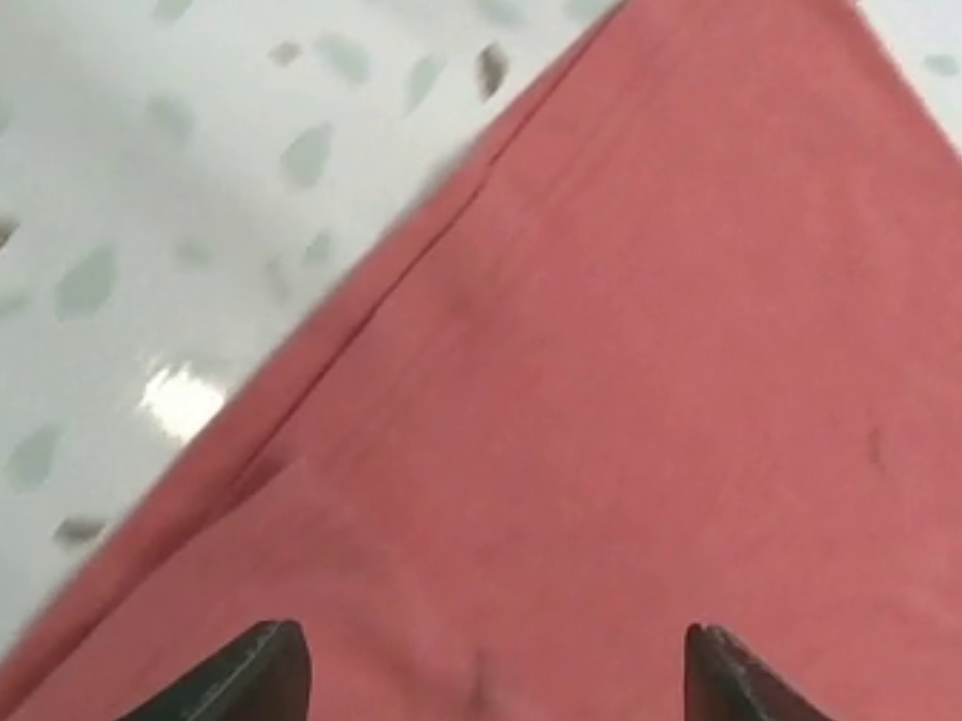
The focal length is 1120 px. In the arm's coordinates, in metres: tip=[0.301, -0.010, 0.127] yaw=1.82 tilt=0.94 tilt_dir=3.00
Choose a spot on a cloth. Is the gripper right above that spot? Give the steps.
Cloth: at (817, 424)
Going straight down, the gripper lands at: (264, 566)
Gap right in the picture ≈ 0.163 m
Gap up in the picture ≈ 0.036 m
Picture right, in the arm's axes = (cos(yaw), sin(yaw)) = (cos(1.82), sin(1.82)) = (-0.247, 0.969)
Picture up, in the arm's axes = (-sin(yaw), cos(yaw)) = (-0.969, -0.247)
Move = gap right * picture right + gap up * picture up = 0.163 * (-0.247, 0.969) + 0.036 * (-0.969, -0.247) = (-0.075, 0.149) m
New position = tip + move = (0.301, -0.010) + (-0.075, 0.149) = (0.226, 0.139) m
Length of the move = sqrt((-0.075)^2 + 0.149^2) = 0.167 m
Lined up (within 0.02 m)? 0.167 >= 0.02, so no
